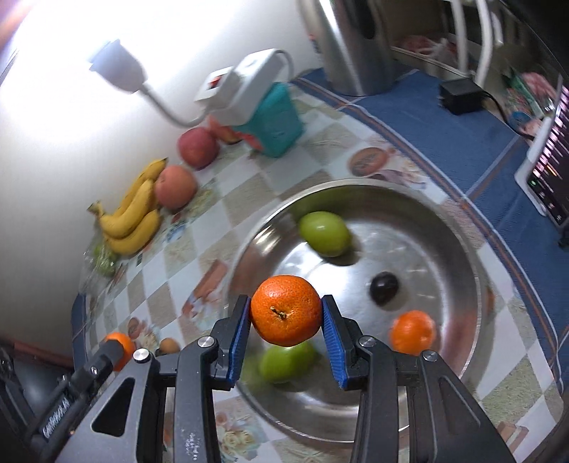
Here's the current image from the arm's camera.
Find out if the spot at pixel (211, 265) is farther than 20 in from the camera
No.
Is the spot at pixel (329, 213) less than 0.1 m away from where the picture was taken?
No.
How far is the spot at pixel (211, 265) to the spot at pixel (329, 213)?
162 mm.
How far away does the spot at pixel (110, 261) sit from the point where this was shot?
373 mm.
